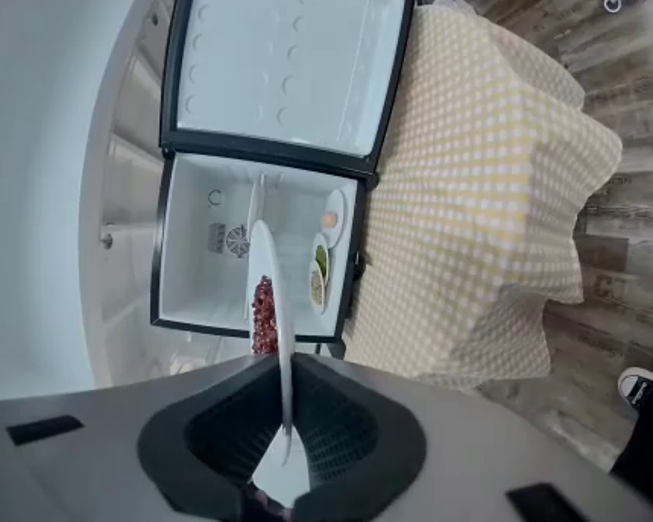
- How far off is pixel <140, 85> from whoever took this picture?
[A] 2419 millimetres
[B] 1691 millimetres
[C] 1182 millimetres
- A
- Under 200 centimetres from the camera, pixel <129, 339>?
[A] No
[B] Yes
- A
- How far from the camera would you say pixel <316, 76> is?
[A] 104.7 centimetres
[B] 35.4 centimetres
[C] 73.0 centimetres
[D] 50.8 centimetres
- B
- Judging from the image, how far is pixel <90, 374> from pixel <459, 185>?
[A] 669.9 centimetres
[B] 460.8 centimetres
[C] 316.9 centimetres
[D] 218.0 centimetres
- D
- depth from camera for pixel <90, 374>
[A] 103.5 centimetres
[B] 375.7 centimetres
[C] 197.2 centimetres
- A
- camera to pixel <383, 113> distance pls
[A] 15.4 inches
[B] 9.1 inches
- A
